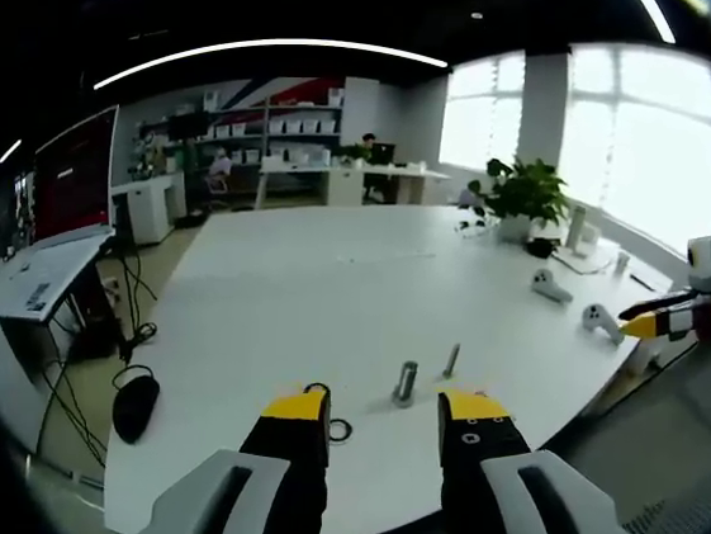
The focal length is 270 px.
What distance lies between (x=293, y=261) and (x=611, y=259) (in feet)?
5.017

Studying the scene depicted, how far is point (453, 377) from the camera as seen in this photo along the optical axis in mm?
354

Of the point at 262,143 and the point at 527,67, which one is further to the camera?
the point at 262,143

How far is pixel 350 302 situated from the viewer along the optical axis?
527mm

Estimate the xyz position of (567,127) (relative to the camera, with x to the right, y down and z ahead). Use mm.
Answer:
(2148, -1501, 1861)

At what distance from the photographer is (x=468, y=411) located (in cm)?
7.7

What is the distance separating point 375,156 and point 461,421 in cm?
416.4

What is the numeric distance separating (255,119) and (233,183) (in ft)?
5.147

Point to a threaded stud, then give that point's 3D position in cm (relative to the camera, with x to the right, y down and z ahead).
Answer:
[406, 382], at (5.9, 13.8, 29.6)

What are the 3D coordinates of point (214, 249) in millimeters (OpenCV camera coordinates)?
(-432, -56, 742)

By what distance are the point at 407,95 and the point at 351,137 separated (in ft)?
5.624

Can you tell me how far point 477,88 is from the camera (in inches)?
128.36

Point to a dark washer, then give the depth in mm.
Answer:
(339,429), 278 mm

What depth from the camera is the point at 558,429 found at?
0.241 m

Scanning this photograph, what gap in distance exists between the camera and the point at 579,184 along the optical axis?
1.935 metres

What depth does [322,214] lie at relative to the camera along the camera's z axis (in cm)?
110.2

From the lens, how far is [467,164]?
3.778 m

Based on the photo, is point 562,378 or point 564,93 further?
point 564,93
